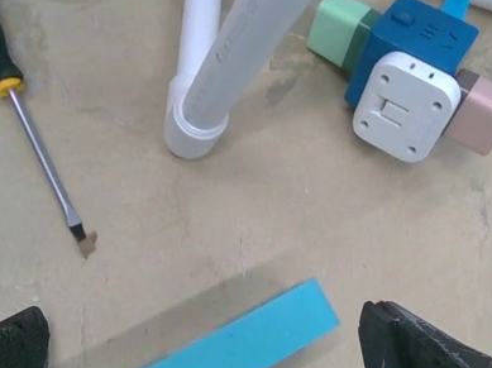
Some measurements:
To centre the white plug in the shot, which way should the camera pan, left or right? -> Right
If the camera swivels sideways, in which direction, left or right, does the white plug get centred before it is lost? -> Right
